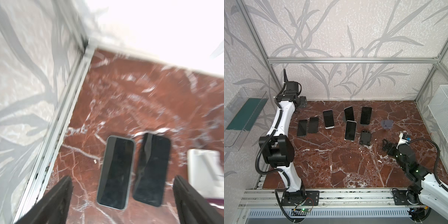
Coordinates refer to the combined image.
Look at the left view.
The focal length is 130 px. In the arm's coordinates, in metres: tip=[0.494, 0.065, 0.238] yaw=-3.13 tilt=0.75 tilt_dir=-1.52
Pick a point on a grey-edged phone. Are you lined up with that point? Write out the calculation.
Grey-edged phone: at (116, 172)
Going straight down, the gripper lands at: (125, 160)
Offset right in the image ~ -0.023 m
Offset up in the image ~ -0.025 m
Image right, in the arm's axes = (cos(yaw), sin(yaw)) = (cos(-3.13), sin(-3.13)) = (-1.000, -0.012)
Image up, in the arm's axes = (-sin(yaw), cos(yaw)) = (0.012, -1.000)
Move = offset right * image right + offset up * image up = -0.023 * (-1.000, -0.012) + (-0.025) * (0.012, -1.000) = (0.023, 0.025) m
New position = tip + move = (0.494, 0.065) + (0.023, 0.025) = (0.517, 0.090) m
Distance to move = sqrt(0.023**2 + 0.025**2) = 0.034 m
Lined up (within 0.02 m)? 0.034 >= 0.02, so no
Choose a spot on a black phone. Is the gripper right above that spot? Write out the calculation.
Black phone: at (152, 169)
Going straight down, the gripper lands at: (125, 160)
Offset right in the image ~ 0.065 m
Offset up in the image ~ -0.018 m
Image right, in the arm's axes = (cos(yaw), sin(yaw)) = (cos(-3.13), sin(-3.13)) = (-1.000, -0.012)
Image up, in the arm's axes = (-sin(yaw), cos(yaw)) = (0.012, -1.000)
Move = offset right * image right + offset up * image up = 0.065 * (-1.000, -0.012) + (-0.018) * (0.012, -1.000) = (-0.065, 0.017) m
New position = tip + move = (0.494, 0.065) + (-0.065, 0.017) = (0.429, 0.082) m
Distance to move = sqrt((-0.065)**2 + 0.017**2) = 0.067 m
Lined up (within 0.02 m)? 0.067 >= 0.02, so no
